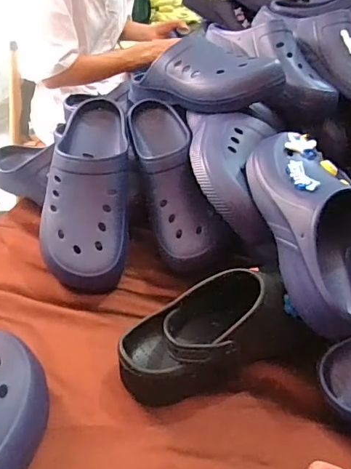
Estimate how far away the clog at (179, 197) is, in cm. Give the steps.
Opposite edges: (136, 102), (204, 270)
Physical size: about 25.7 cm
Size in the image = sqrt((204 - 136)^2 + (270 - 102)^2) = 181 px
Focal length: about 470 px
Distance from the camera = focal length * physical size / size in the image = 470 * 25.7 / 181 = 66.7 cm
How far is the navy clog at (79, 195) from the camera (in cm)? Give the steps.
Opposite edges: (87, 99), (82, 292)
Physical size: about 26.6 cm
Size in the image = sqrt((87 - 82)^2 + (292 - 99)^2) = 193 px
Distance from the camera = focal length * physical size / size in the image = 470 * 26.6 / 193 = 64.8 cm
